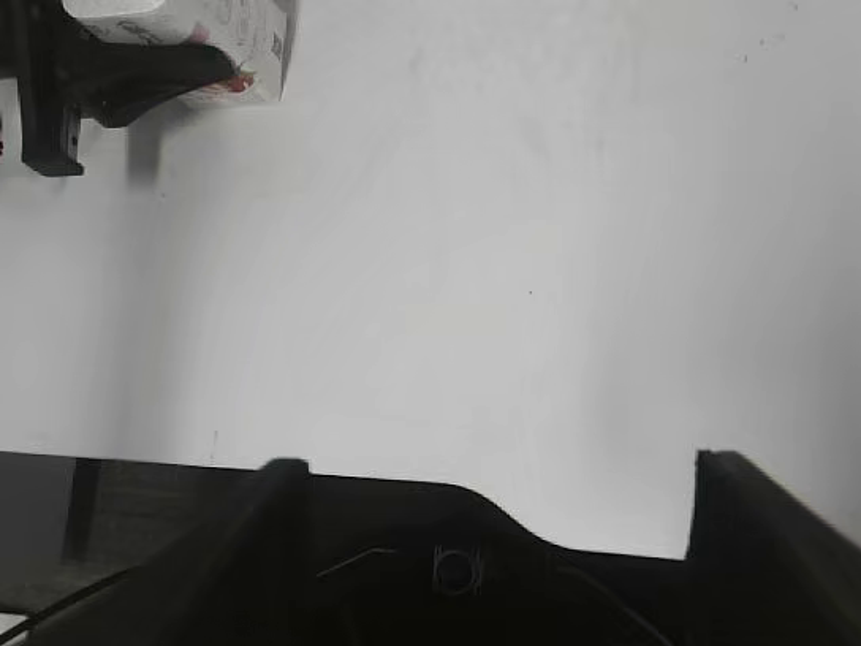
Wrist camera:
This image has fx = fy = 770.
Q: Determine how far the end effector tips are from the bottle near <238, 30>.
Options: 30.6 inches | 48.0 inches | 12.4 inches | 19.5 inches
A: 12.4 inches
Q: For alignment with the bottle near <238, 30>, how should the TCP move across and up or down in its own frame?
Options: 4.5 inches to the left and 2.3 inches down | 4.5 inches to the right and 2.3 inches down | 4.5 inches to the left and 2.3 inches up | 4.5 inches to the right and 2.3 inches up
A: 4.5 inches to the left and 2.3 inches up
